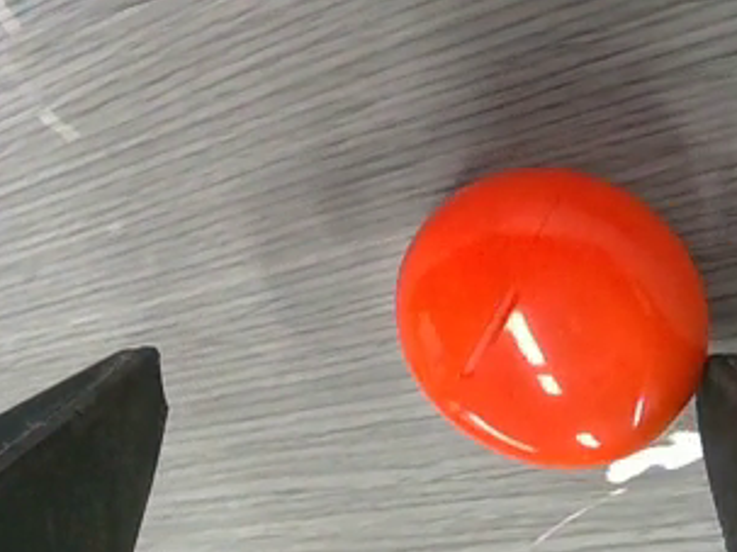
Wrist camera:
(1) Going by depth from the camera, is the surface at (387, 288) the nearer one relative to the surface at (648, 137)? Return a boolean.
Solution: false
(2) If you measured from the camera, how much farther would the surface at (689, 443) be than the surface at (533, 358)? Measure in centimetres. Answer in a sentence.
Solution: I'd say 3.0cm.
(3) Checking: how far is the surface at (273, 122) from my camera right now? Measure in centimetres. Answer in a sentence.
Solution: Its depth is about 16.7cm.
